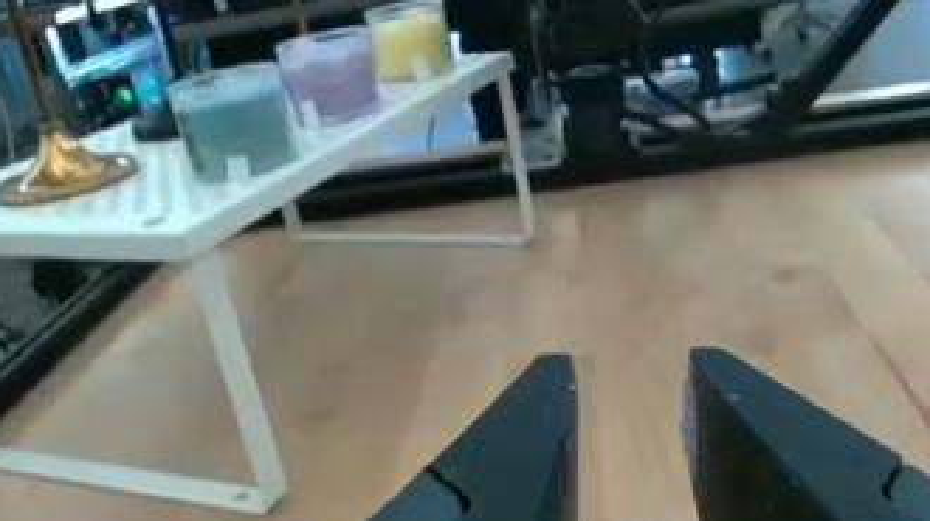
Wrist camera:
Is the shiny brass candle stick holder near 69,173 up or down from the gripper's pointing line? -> down
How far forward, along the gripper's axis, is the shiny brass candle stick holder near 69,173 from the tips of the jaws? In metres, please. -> about 0.319 m
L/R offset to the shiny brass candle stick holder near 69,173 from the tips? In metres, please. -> left 0.235 m
